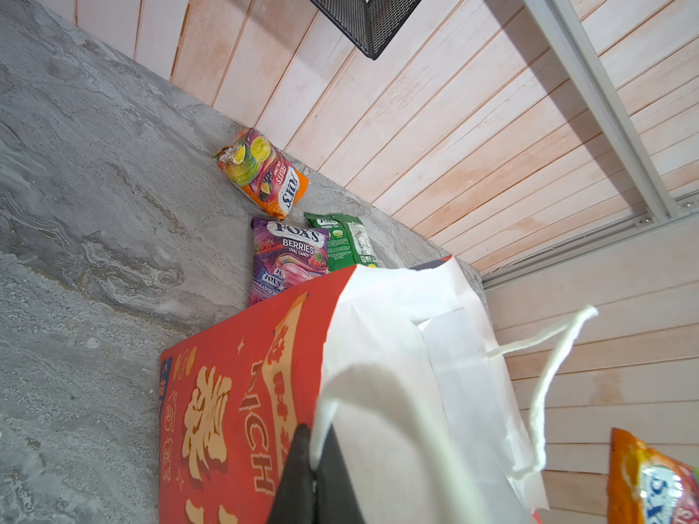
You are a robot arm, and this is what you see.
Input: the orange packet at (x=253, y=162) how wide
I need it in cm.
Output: Just about 12.3 cm.
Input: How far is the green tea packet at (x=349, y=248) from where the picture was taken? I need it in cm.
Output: Estimated at 51.7 cm.
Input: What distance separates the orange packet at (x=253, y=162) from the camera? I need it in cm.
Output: Somewhere near 42.5 cm.
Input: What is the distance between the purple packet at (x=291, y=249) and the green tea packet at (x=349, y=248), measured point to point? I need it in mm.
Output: Roughly 129 mm.
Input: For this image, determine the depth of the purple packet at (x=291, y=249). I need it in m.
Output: About 0.430 m from the camera.
